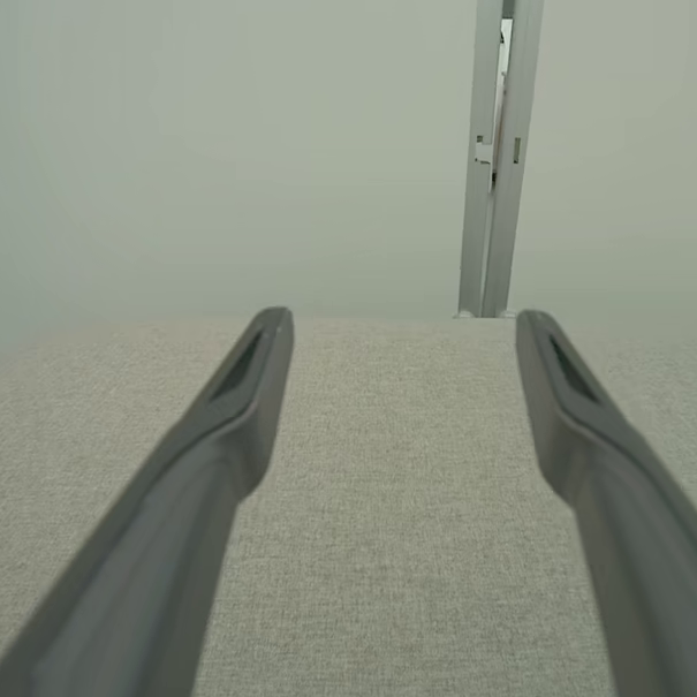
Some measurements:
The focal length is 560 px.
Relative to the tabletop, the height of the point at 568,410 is 188 millimetres.
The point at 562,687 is 0 millimetres above the tabletop.
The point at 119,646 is 187 millimetres above the tabletop.
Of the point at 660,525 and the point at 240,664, the point at 240,664 is lower.
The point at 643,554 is 184 millimetres above the tabletop.
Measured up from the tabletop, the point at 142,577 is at 189 millimetres.
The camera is 240 millimetres above the tabletop.
